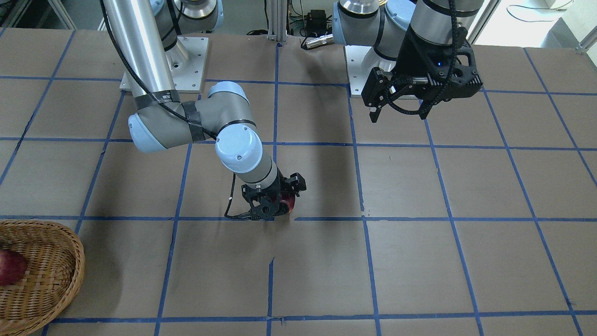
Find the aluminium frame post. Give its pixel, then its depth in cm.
(276, 9), 109.0 cm
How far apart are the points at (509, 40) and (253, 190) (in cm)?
280.7
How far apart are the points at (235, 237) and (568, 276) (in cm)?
84.0
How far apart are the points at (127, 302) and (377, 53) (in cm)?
97.4
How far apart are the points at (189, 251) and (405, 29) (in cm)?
84.1
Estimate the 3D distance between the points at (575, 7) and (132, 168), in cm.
317.3
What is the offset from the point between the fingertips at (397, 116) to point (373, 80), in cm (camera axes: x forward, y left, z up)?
-8.4, 6.1, 4.2
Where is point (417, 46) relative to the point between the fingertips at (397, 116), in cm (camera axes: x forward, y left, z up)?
-14.7, 1.7, 7.0
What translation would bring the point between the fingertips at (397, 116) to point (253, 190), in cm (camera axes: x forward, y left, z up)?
9.1, 27.2, -13.7
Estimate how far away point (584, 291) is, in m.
0.797
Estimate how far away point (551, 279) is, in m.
0.808
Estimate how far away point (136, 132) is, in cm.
57.8
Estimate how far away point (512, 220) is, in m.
0.884
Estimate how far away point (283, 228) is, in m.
0.837
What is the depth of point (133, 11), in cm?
55.3
